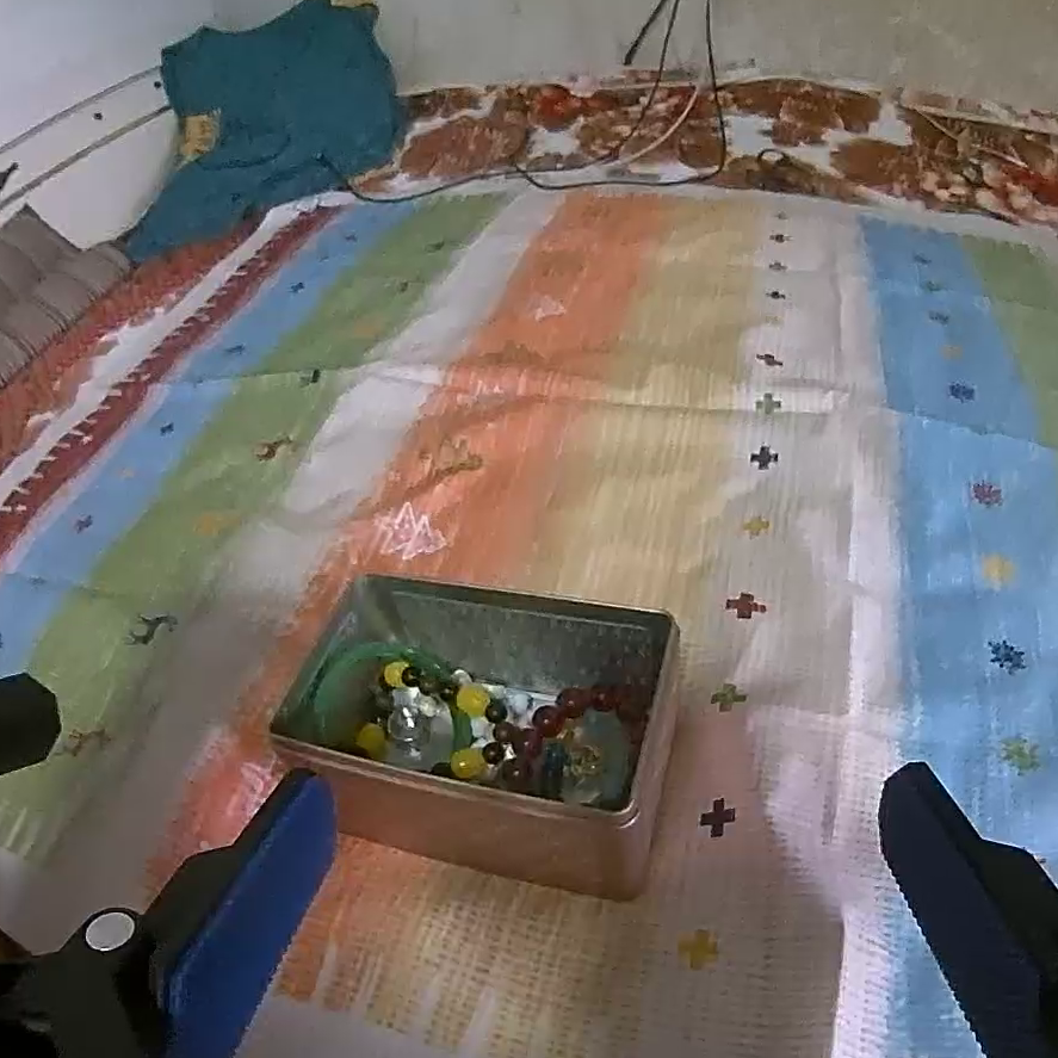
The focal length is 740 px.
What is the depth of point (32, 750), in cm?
10.8
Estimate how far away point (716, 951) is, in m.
0.241
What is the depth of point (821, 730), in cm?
30.1
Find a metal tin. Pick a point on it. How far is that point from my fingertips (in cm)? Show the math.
Where the fingertips would meet: pixel (624, 788), depth: about 12.9 cm
Metal tin: pixel (512, 637), depth: about 30.7 cm
Forward = object depth - fingertip depth = 30.7 - 12.9 = 17.8 cm
Right of the fingertips: about -4.6 cm
Down from the fingertips: about -1.5 cm
Distance = sqrt(forward^2 + right^2 + down^2) = sqrt(17.8^2 + (-4.6)^2 + (-1.5)^2) = 18.4 cm
